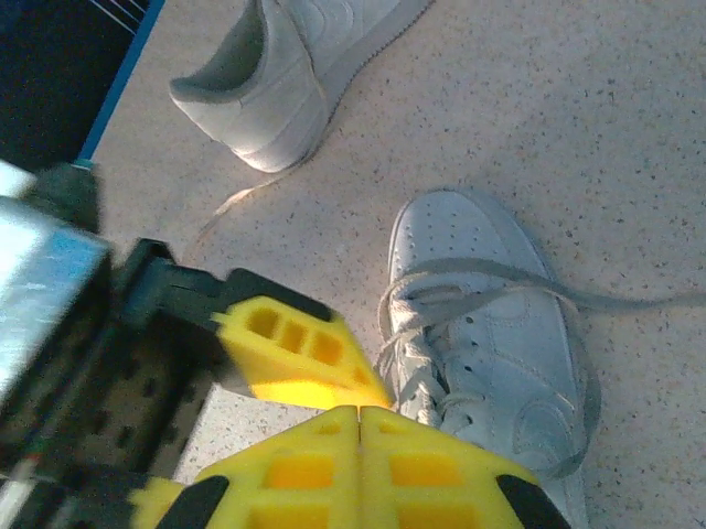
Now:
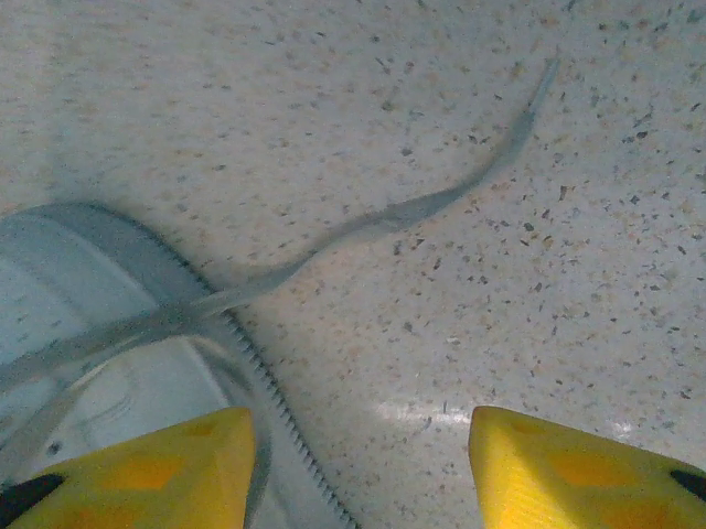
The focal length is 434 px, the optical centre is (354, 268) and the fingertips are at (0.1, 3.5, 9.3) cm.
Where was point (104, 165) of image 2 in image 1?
[521, 189]
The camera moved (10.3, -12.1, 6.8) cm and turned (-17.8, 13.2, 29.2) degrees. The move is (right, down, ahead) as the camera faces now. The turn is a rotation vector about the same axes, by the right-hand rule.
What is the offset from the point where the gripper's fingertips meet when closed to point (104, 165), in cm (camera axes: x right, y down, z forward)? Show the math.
Same point in image 1: (521, 189)
Lens distortion: small
Without the rotation = (521, 189) rotated by (17.8, -13.2, -29.2) degrees = (333, -6)
Disparity in x = 333 - 104 = 229 px
Pixels from centre = 333 - 354 = -21 px
Depth = (focal length · move right - pixels from centre · move ahead) / disparity = (434 · 10.3 - (-21) · 6.8) / 229 = (4470.2 - (-142.8)) / 229 = 4613 / 229 = 20.1 cm
Right of the camera ≈ -11.8 cm
Down from the camera ≈ -4.8 cm
Offset = (right, down, depth) - fingertips = (-11.8, -4.8, 20.1) - (0.1, 3.5, 9.3) = (-11.9, -8.3, 10.8) cm
If I closed now, would that point be between the fingertips? no
